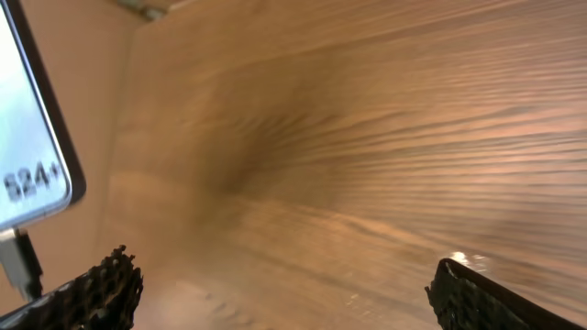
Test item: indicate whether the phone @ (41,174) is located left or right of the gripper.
left

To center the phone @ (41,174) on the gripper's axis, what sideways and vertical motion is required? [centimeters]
left: 9.6 / up: 2.0

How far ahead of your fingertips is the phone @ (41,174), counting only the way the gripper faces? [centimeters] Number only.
2.9

